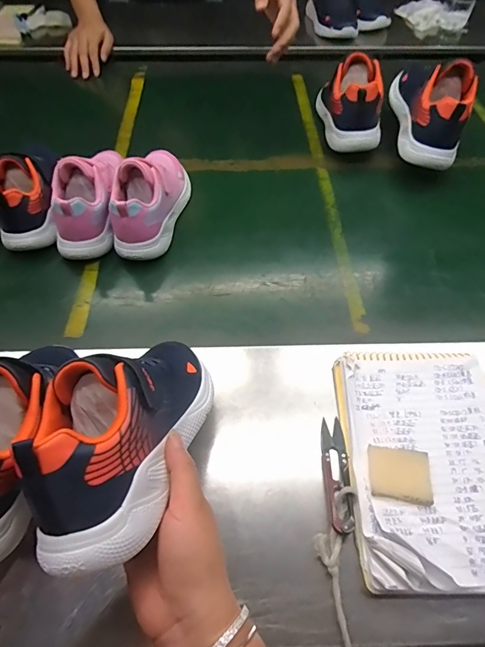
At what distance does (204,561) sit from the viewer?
23.9cm

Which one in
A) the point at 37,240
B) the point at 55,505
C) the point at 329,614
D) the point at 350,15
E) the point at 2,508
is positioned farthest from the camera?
the point at 350,15

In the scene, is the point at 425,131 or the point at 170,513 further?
the point at 425,131

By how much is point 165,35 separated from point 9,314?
37.18 inches

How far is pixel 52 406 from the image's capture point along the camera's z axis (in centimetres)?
27.9

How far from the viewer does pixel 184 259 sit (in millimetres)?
563

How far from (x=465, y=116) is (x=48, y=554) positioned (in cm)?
69.3

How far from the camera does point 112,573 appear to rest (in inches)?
12.57

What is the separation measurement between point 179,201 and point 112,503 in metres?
0.458

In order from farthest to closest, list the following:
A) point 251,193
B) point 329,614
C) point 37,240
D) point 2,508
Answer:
point 251,193
point 37,240
point 329,614
point 2,508

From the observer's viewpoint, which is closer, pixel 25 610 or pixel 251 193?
pixel 25 610

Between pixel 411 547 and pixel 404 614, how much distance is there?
50 millimetres

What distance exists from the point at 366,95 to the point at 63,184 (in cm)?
45.7

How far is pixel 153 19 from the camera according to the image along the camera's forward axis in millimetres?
1040

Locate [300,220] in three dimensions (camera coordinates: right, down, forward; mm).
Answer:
(86, -154, 592)

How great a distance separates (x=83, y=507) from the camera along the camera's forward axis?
0.745 feet

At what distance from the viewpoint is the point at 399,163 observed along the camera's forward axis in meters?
0.693

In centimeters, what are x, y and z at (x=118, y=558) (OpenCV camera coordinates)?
(-7.2, 13.7, 23.1)

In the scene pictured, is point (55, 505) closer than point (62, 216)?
Yes

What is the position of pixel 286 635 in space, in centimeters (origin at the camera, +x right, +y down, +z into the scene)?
(3.4, 23.7, 30.2)

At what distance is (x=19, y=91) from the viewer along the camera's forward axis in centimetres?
84.0

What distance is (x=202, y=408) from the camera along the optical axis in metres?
0.341

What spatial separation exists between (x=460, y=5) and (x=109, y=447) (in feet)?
3.821
